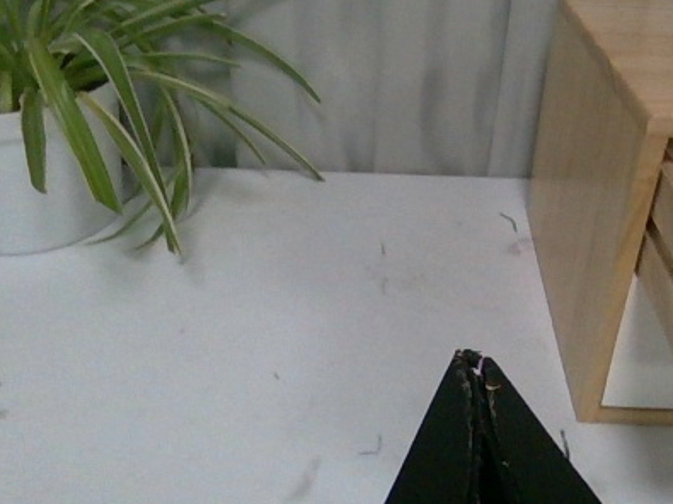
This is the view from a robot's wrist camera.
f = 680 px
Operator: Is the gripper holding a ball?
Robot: No, there is no ball in the gripper.
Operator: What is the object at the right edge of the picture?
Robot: It is a light wooden cabinet or box with an open section at the bottom.
Operator: How much distance separates the camera from the potted spider plant at (2, 160)? Give it in mm.
Robot: about 529mm
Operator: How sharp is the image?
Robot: The image is a little soft and grainy, though the main objects are still clear.
